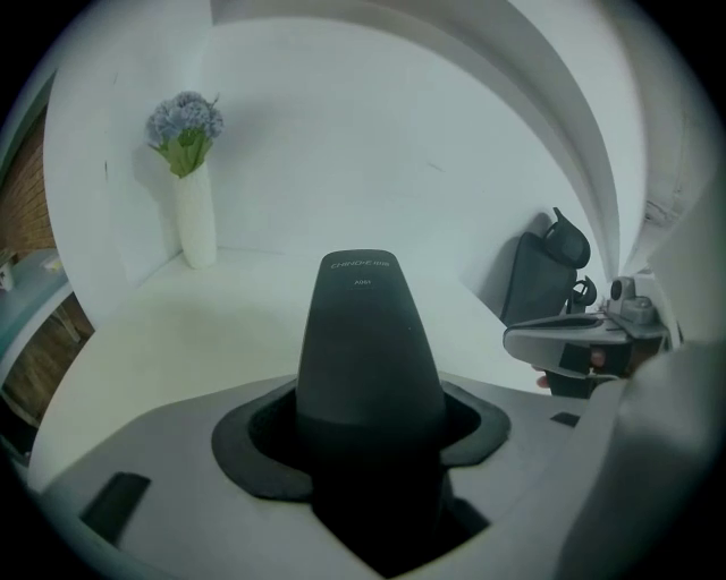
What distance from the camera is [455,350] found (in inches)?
10.27

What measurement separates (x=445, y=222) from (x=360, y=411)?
0.476m

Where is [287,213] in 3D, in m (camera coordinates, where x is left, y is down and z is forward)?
(0.166, -0.164, 0.336)

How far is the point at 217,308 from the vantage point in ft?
0.683

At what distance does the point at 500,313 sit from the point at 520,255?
0.291 meters

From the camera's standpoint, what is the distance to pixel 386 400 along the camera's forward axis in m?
0.063

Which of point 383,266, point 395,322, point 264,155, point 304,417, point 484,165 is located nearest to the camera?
point 304,417

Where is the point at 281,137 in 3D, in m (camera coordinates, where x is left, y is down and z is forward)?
(0.160, -0.295, 0.249)

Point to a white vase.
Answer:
(194, 219)

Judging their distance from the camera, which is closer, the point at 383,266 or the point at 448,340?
the point at 383,266

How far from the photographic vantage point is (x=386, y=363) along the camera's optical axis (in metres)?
0.072

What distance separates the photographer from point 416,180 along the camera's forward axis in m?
0.347

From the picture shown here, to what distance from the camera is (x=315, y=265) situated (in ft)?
1.227

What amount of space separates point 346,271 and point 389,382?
70 mm

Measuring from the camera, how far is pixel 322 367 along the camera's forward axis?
74mm

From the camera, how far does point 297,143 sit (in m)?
0.262

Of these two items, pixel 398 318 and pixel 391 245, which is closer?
pixel 398 318

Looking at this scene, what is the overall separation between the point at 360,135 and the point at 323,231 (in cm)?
22.1
